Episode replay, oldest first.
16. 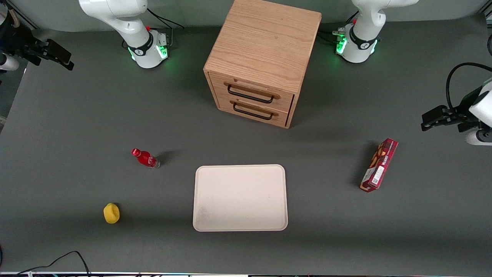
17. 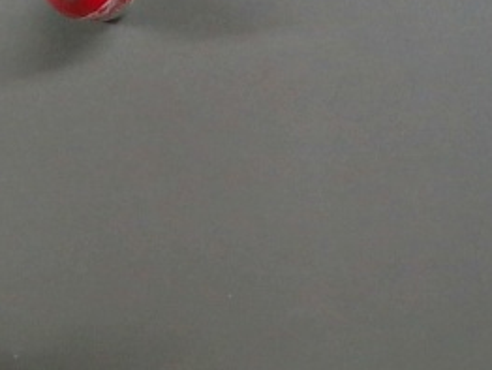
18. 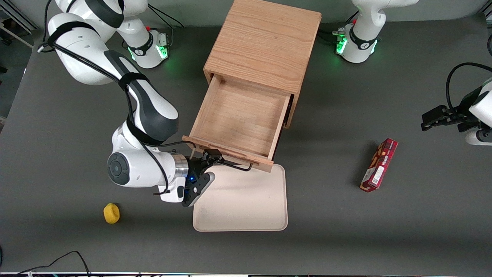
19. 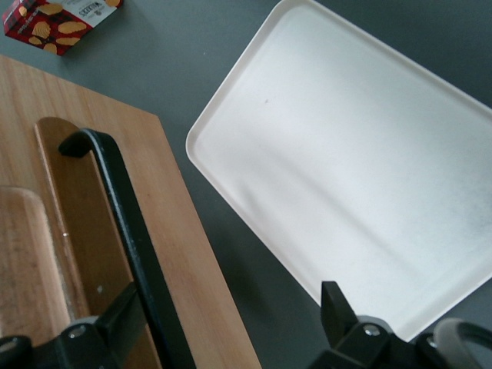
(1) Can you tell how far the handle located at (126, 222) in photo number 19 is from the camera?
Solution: 13.4 centimetres
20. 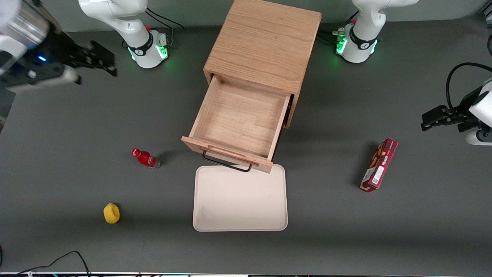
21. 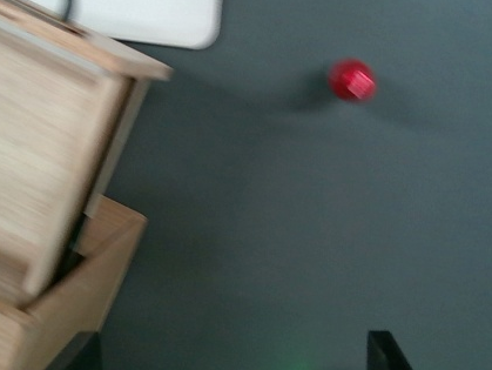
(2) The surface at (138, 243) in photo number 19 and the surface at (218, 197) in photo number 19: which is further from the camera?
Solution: The surface at (218, 197) in photo number 19
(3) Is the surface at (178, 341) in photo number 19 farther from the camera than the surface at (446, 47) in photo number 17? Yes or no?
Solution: No
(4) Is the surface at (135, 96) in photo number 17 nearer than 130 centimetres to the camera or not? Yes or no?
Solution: Yes
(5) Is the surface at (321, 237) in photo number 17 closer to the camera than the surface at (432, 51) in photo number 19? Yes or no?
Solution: No
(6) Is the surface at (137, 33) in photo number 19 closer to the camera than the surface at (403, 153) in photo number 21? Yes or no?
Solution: Yes
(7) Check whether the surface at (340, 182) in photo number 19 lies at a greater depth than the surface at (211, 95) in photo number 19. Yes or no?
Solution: No
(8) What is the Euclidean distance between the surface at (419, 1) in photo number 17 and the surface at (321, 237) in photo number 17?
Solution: 22.8 centimetres
